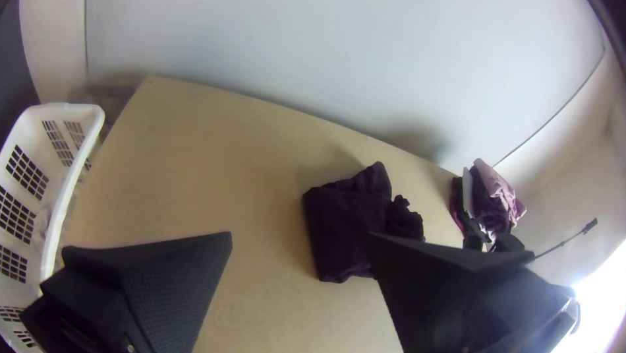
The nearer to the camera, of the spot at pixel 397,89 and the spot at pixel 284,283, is the spot at pixel 284,283.
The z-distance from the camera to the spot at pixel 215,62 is fifty-four centimetres.
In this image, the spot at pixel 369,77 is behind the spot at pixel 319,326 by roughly twenty-eight centimetres.
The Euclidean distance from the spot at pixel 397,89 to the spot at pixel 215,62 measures fifty-four centimetres.
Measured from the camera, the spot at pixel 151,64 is forty-nine centimetres away.
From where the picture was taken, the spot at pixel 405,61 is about fifty-five centimetres away.
